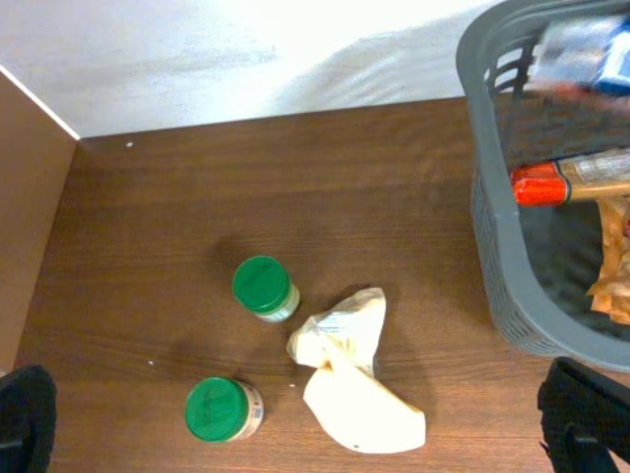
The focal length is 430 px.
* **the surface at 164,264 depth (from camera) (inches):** 25.3
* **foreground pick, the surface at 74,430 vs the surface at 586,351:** surface at 586,351
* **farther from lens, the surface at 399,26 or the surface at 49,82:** surface at 49,82
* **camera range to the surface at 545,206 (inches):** 21.2
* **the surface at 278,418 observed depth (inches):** 20.6
